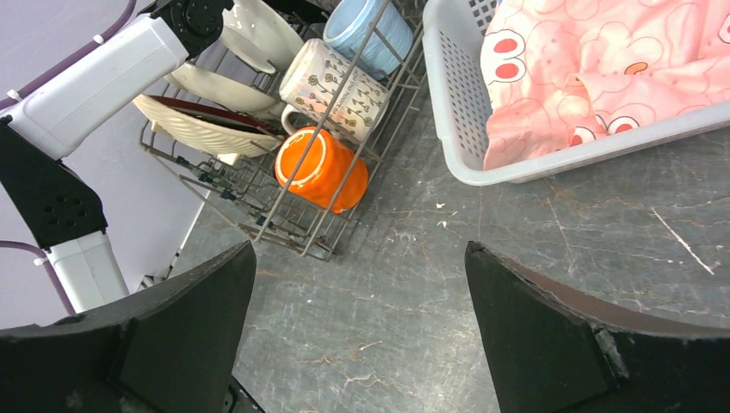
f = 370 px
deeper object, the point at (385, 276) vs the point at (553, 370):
the point at (385, 276)
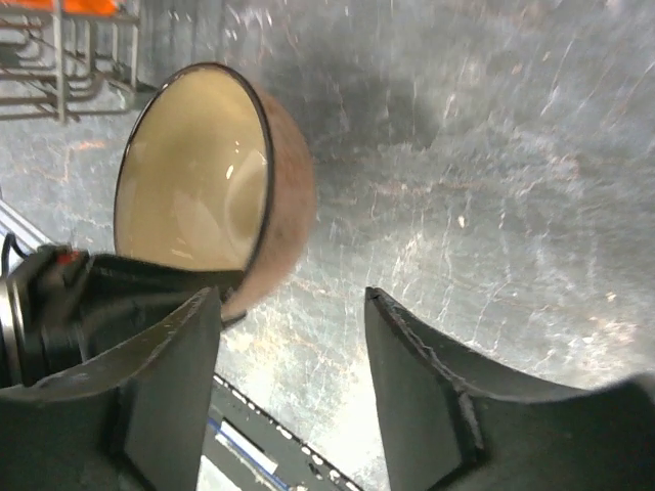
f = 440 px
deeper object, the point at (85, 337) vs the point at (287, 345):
the point at (287, 345)
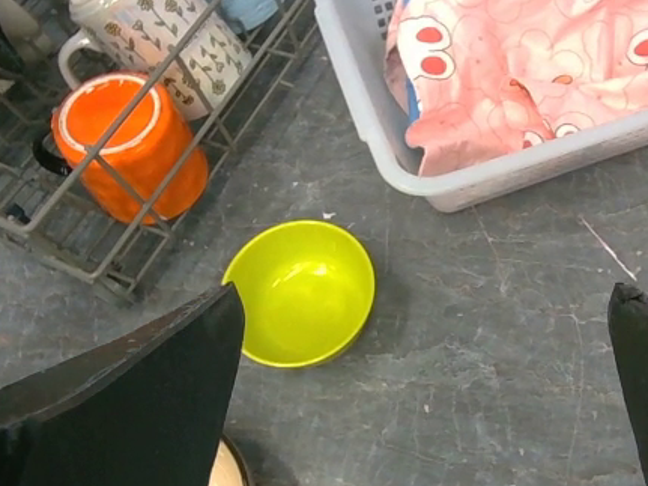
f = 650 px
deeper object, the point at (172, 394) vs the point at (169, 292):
the point at (169, 292)
